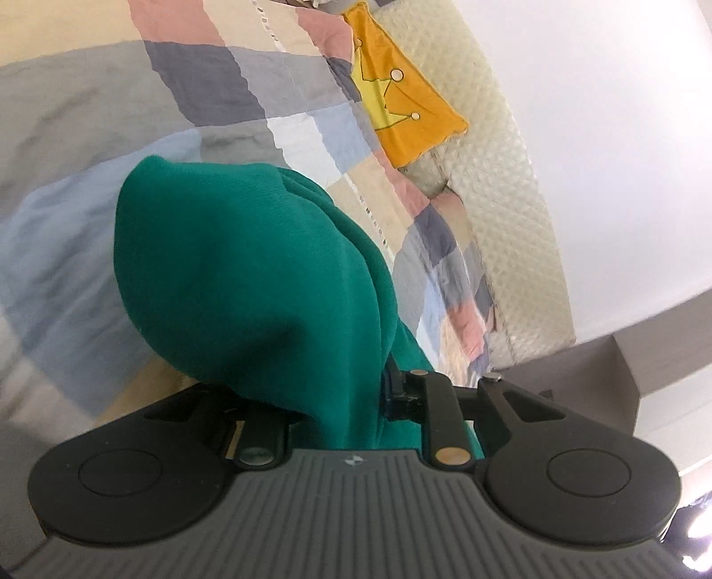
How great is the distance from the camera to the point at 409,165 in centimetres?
127.9

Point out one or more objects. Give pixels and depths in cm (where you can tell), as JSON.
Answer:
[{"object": "patchwork bedspread", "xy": [223, 85], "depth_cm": 40.5}, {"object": "orange cushion", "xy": [414, 116], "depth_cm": 106.5}, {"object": "cream quilted headboard", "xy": [507, 214], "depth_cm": 129.1}, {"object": "green garment", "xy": [249, 285]}]

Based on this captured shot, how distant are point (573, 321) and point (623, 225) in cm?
56.9

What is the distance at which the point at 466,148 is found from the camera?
120.8 cm

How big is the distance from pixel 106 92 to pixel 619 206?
5.798ft

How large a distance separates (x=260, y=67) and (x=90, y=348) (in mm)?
563

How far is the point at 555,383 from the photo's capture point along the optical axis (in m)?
1.607

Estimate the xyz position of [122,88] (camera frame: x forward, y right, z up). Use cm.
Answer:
(24.3, -24.8, 20.2)

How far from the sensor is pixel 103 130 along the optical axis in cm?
22.1

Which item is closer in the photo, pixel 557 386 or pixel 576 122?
pixel 576 122

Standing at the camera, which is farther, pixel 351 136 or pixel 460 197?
pixel 460 197

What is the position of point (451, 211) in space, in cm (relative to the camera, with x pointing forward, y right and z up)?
(121.6, 36.4, 25.3)

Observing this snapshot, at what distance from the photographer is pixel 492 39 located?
103.1 centimetres

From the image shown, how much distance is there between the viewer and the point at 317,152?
63.7 cm

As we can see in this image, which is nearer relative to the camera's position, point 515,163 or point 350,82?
point 350,82

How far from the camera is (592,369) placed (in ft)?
4.866

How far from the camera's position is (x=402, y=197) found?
996mm

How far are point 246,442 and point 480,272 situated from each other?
55.31 inches
